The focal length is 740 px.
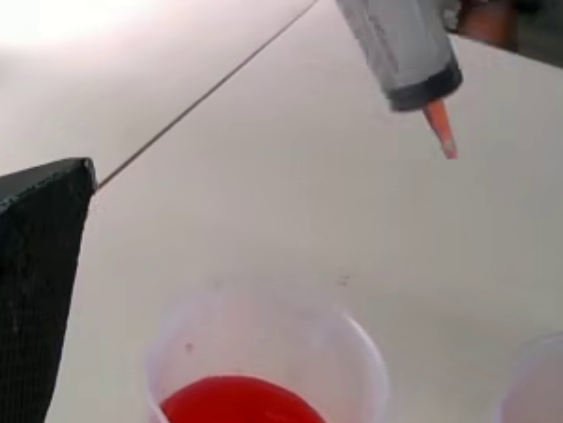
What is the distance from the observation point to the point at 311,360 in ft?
0.87

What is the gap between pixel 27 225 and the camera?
7.9 centimetres

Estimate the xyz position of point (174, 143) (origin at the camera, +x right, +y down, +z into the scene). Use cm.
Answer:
(-6.9, -4.4, 47.2)

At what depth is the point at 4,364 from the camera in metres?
0.07

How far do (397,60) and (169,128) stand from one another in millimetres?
202

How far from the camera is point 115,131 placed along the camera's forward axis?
46.9 cm

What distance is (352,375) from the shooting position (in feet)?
0.83

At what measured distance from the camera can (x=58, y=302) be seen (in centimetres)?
8.8

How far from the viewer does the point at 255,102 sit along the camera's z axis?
536 millimetres

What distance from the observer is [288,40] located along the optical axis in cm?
64.1

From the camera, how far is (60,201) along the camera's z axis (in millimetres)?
90

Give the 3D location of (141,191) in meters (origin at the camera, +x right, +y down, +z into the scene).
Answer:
(-0.081, -0.012, 0.425)

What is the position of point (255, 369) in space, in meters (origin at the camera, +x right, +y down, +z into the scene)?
(-0.010, 0.056, 0.274)

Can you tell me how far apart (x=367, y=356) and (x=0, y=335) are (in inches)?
7.24

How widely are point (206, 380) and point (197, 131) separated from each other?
25.3cm
